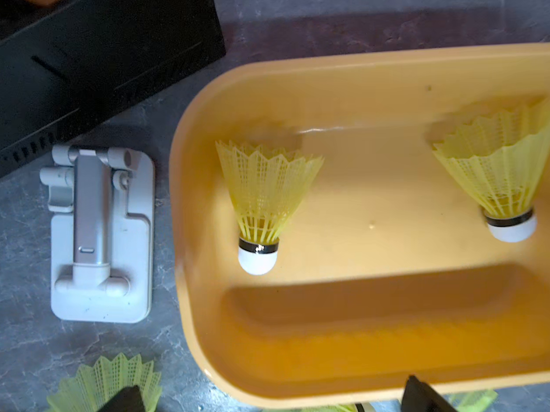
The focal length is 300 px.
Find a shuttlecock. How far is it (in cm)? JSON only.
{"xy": [270, 176], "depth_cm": 16.0}
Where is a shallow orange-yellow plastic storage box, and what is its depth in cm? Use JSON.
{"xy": [395, 293], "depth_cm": 21.6}
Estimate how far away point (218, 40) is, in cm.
18.5
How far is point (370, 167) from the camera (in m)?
0.208
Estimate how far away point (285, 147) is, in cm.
20.5
